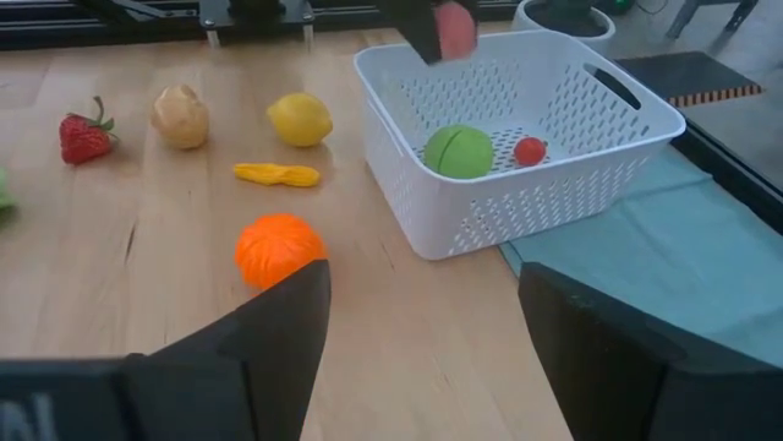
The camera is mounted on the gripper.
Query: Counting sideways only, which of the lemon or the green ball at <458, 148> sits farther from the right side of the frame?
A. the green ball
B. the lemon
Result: B
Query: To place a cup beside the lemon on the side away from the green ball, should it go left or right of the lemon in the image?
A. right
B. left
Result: B
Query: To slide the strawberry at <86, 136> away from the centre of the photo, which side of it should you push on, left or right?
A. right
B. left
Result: A
